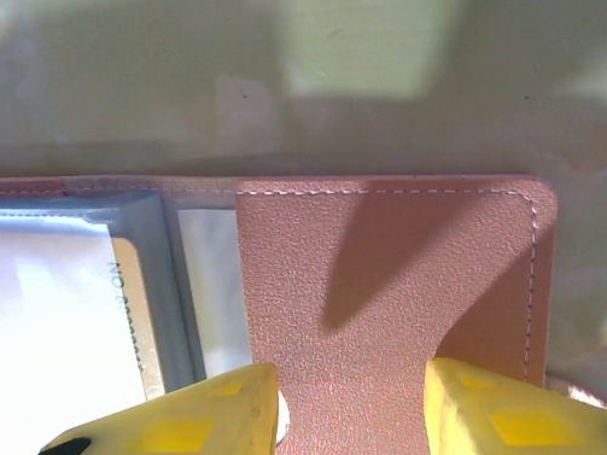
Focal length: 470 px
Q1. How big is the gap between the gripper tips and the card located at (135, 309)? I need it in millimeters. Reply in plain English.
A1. My estimate: 46mm.

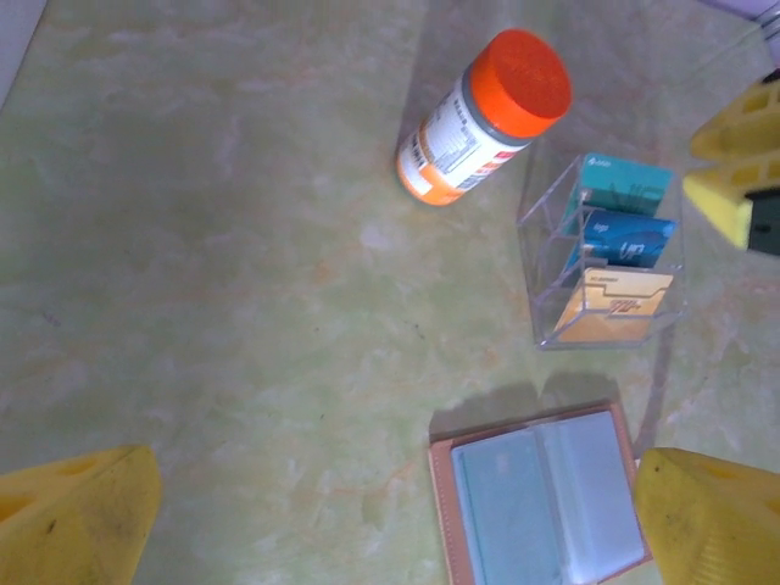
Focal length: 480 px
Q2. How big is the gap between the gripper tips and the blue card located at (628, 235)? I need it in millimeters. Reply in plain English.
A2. My estimate: 295mm.

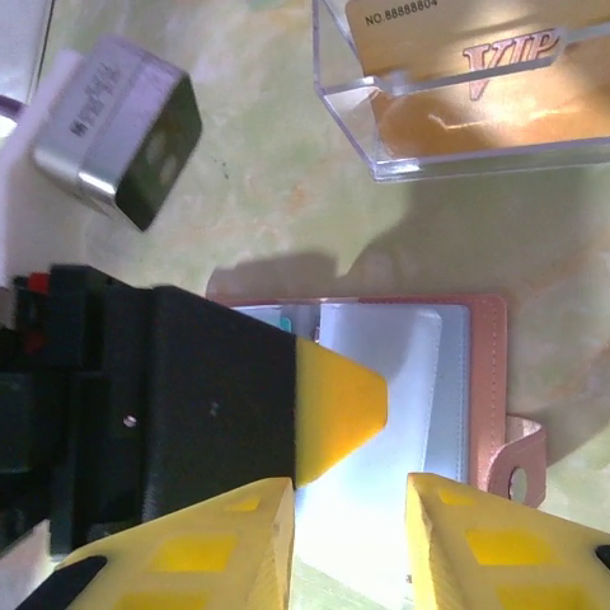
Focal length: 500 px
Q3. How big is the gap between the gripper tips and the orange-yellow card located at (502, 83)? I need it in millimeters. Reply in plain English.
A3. My estimate: 133mm.

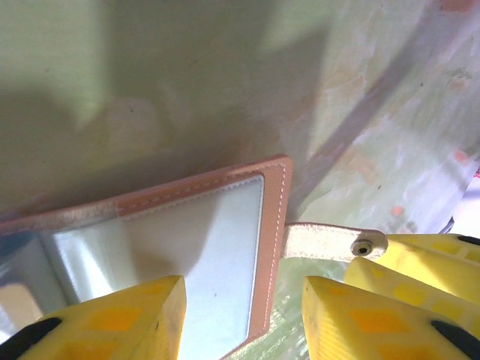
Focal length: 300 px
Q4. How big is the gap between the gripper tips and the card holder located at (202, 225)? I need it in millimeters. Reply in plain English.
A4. My estimate: 20mm.

